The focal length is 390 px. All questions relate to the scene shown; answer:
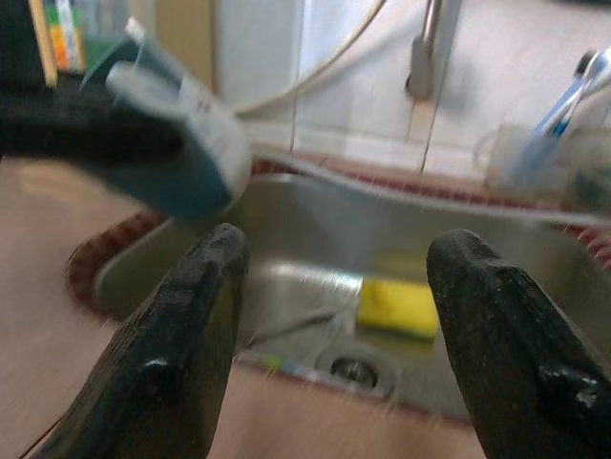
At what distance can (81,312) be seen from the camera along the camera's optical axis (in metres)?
0.220

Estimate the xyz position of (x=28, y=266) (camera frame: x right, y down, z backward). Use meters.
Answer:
(-0.186, 0.029, -0.257)

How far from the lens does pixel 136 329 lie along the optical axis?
0.203 ft

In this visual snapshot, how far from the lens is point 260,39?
0.531 metres

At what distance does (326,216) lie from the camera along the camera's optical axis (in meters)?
0.505

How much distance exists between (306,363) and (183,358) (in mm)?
390

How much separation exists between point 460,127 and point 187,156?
16.43 inches

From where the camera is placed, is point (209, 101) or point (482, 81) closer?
point (209, 101)

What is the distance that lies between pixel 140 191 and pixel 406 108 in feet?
1.340

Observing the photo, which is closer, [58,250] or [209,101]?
[209,101]

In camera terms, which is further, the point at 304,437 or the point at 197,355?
the point at 304,437

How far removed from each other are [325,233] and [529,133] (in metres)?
0.268

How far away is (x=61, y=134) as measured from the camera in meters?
0.151

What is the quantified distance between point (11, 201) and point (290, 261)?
0.318 meters

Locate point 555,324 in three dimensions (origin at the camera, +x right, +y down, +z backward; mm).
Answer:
(39, 16, -61)

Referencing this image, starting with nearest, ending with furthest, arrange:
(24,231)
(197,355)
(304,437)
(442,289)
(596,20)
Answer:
1. (197,355)
2. (442,289)
3. (304,437)
4. (24,231)
5. (596,20)

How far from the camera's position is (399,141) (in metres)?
0.535

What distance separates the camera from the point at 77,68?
0.410 m

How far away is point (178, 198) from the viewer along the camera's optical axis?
0.212 metres

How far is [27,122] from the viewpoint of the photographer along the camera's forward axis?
14.4 cm

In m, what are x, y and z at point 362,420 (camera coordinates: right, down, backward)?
(0.025, 0.089, -0.174)

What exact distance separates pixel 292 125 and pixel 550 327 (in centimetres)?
53.3

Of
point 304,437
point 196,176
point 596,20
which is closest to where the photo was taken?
point 304,437
